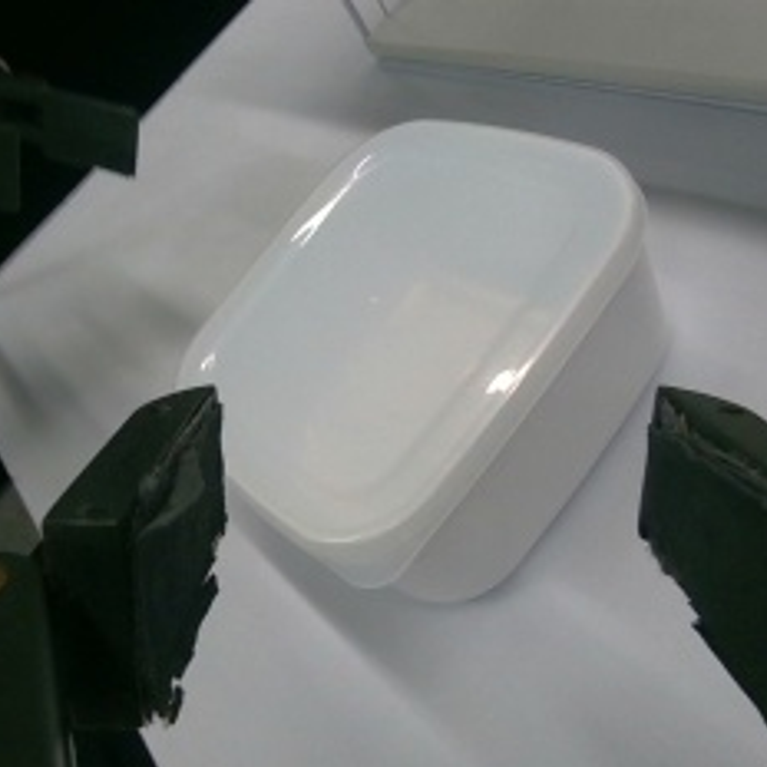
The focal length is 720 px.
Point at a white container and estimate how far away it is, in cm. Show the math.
Pixel: (428, 348)
Edge pixels: (291, 540), (582, 147)
Apparent span = sqrt((582 - 291)^2 + (540 - 147)^2) = 489 px
Real span: about 12.1 cm
Distance from the camera = focal length * real span / apparent span = 720 * 12.1 / 489 = 17.8 cm
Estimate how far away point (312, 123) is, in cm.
38.7
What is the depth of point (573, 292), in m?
0.161
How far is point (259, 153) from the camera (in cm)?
40.0
